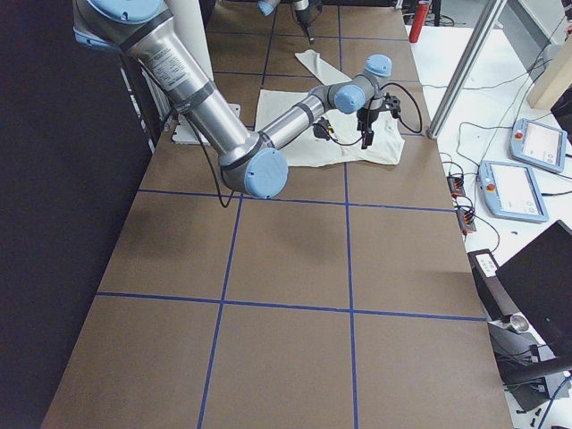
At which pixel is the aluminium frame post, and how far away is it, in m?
(480, 29), 1.059 m
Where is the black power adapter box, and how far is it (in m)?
(496, 302), 1.067 m
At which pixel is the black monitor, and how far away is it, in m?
(538, 280), 0.870 m
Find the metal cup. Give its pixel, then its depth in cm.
(518, 323), 106.2 cm
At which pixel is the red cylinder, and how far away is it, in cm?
(421, 14), 196.0 cm
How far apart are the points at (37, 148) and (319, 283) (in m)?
0.846
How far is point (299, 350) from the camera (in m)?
0.939
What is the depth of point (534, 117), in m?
1.654
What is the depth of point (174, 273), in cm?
107.3
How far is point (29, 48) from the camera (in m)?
0.752
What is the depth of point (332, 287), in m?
1.048
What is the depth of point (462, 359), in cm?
92.5
